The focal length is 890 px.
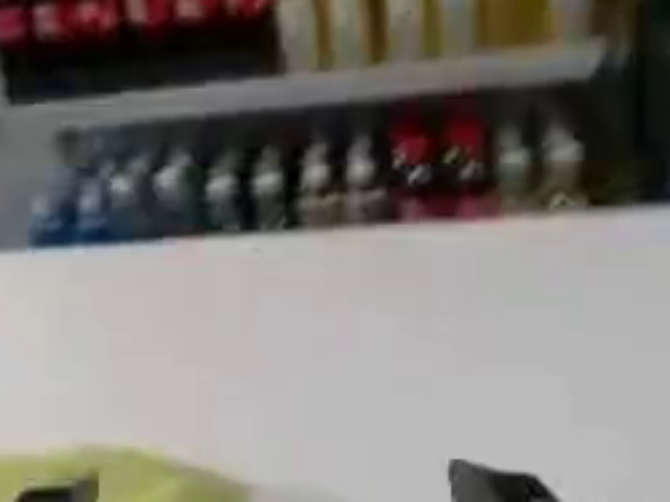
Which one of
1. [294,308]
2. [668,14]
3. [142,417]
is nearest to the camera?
[142,417]

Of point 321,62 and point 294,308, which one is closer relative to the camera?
point 294,308

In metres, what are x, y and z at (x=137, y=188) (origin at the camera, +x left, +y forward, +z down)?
(0.307, 1.353, -0.095)

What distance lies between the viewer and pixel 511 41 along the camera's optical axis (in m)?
1.249

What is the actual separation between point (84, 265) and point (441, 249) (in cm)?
23.3

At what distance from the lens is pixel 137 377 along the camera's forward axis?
0.436 metres

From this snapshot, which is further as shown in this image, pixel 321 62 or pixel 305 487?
pixel 321 62

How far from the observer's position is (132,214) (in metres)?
1.347

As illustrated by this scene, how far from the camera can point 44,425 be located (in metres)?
0.404

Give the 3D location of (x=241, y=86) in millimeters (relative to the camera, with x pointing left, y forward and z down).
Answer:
(134, 1249, -228)

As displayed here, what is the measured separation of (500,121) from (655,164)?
28.7cm

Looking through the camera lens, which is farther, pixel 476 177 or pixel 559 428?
pixel 476 177

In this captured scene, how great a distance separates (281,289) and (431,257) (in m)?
0.091

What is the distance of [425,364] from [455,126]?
96.1cm

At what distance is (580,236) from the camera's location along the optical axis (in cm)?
53.6

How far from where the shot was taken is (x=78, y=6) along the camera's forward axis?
1.256 metres

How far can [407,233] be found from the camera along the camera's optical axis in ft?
1.845

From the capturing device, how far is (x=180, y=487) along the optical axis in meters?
0.340

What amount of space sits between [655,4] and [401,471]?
918 mm

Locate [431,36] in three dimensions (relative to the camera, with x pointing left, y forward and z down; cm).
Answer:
(-12.8, 124.6, -29.2)

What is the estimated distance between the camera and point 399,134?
1.371 m

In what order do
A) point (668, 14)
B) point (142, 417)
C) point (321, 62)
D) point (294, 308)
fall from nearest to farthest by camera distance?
point (142, 417) < point (294, 308) < point (668, 14) < point (321, 62)

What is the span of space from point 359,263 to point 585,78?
0.903m
